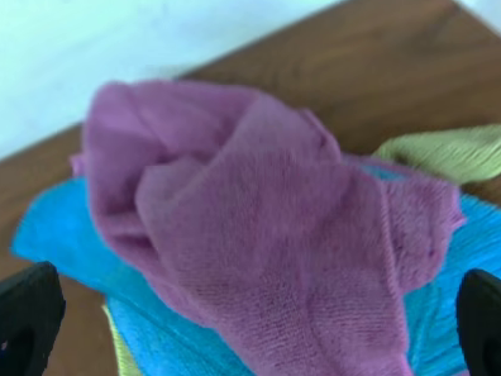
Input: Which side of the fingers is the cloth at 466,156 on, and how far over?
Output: 13.4 centimetres to the right to line up with the cloth at 466,156.
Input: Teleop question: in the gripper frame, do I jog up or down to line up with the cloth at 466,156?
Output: In the end effector's frame, pointing straight at the cloth at 466,156 requires the gripper to move down.
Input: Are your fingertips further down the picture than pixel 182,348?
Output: No.
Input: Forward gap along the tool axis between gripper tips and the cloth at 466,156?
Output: About 16.6 centimetres.
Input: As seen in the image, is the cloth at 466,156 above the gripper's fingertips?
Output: Yes.
